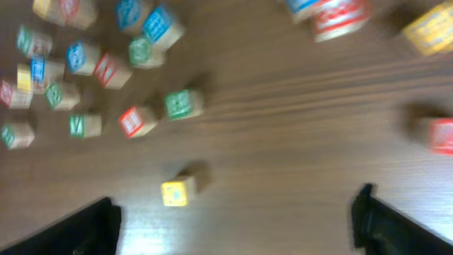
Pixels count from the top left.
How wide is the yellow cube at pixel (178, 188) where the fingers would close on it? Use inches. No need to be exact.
2 in.

